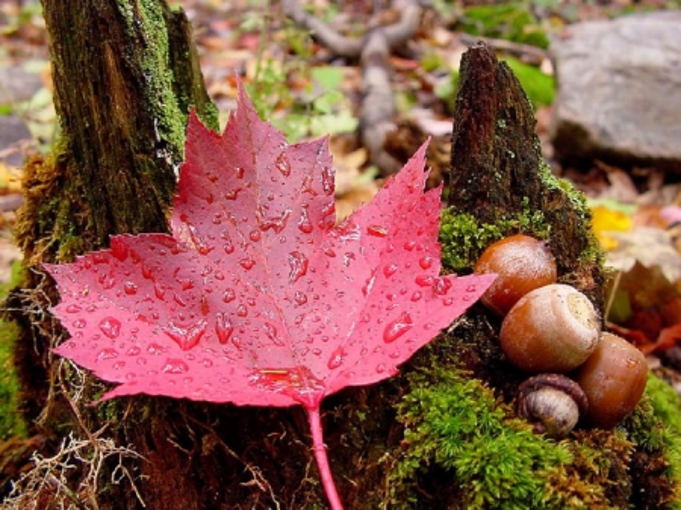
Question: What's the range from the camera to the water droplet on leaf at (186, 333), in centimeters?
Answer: 21.5 centimeters

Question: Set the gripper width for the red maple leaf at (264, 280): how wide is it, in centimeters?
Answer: 9.2 centimeters

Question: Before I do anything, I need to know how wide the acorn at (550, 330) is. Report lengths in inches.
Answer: 0.7 inches

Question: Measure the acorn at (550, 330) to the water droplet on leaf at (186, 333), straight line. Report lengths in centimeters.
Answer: 7.6 centimeters

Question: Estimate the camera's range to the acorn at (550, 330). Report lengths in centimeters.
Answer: 21.8 centimeters

